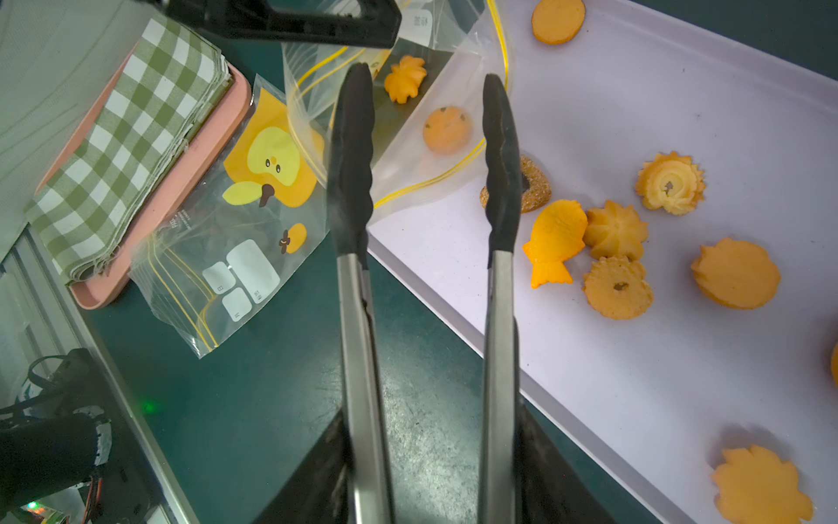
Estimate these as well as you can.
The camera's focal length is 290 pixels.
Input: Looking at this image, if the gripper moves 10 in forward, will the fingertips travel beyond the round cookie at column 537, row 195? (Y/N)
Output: Y
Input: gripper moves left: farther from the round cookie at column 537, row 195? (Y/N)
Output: Y
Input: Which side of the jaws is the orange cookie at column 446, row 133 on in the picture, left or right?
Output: right
